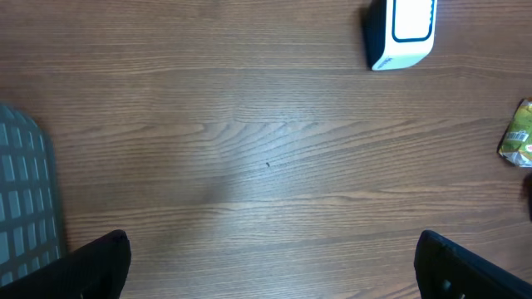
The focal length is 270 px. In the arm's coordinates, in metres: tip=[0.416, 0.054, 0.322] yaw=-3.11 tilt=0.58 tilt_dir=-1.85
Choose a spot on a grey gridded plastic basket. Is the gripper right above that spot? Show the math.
Grey gridded plastic basket: at (32, 235)
Spot straight below the gripper: (225, 192)
Offset right in the image ~ -0.205 m
Offset up in the image ~ -0.040 m
Image right, in the arm's axes = (cos(yaw), sin(yaw)) = (cos(-3.11), sin(-3.11)) = (-1.000, -0.032)
Image up, in the arm's axes = (-sin(yaw), cos(yaw)) = (0.032, -1.000)
Move = offset right * image right + offset up * image up = -0.205 * (-1.000, -0.032) + (-0.040) * (0.032, -1.000) = (0.204, 0.047) m
Target = tip + move = (0.416, 0.054) + (0.204, 0.047) = (0.620, 0.101) m
Distance to move = sqrt(0.204**2 + 0.047**2) = 0.209 m
Lined up (within 0.02 m)? 0.209 >= 0.02, so no
